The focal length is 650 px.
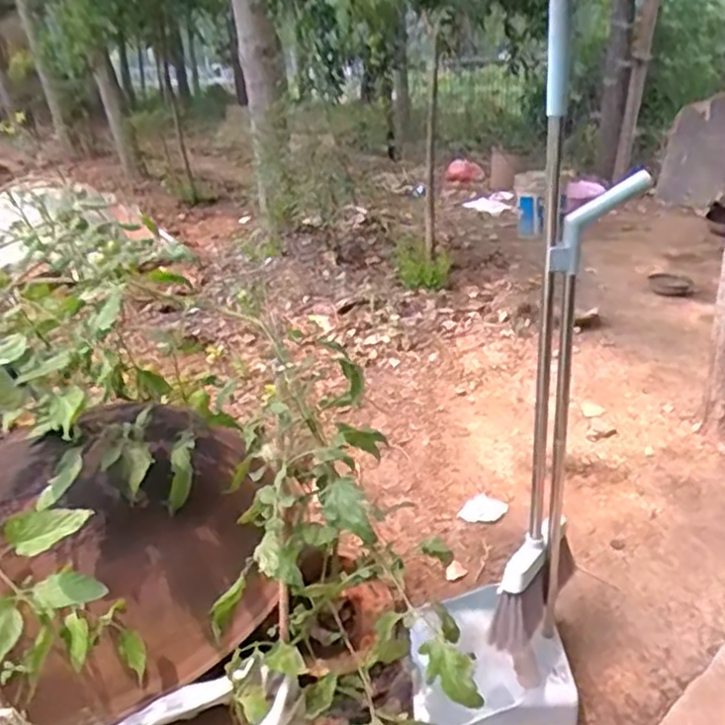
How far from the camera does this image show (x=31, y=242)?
3.657 feet

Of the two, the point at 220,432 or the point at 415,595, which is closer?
the point at 220,432

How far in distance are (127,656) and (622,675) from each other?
77.7 cm

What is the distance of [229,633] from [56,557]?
0.859 ft

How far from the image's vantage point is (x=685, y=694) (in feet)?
3.328

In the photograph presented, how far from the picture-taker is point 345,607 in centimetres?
121.5

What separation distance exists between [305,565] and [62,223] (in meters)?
0.697

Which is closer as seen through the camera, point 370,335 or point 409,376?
point 409,376

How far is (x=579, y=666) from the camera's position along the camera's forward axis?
3.573 ft

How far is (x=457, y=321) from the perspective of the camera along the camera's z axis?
8.145 ft

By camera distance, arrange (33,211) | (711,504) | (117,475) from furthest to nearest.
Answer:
1. (711,504)
2. (33,211)
3. (117,475)

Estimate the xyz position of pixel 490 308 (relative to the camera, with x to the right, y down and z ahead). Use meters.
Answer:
(0.510, -0.217, 2.577)

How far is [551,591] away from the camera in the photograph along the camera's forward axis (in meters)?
1.039

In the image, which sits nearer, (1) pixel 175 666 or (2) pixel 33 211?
(1) pixel 175 666

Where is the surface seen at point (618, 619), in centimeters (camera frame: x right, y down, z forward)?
(46.6, 46.8, 116.8)

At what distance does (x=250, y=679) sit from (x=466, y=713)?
390 millimetres

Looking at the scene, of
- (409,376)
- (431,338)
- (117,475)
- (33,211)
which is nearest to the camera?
(117,475)

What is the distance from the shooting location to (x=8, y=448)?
3.611 feet

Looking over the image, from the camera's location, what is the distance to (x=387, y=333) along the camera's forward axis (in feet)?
7.902

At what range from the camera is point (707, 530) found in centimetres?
136.9

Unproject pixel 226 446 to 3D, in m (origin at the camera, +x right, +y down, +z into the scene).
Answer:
(-0.240, 0.150, 1.172)

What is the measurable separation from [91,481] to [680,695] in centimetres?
97.4

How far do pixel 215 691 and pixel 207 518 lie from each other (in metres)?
0.239
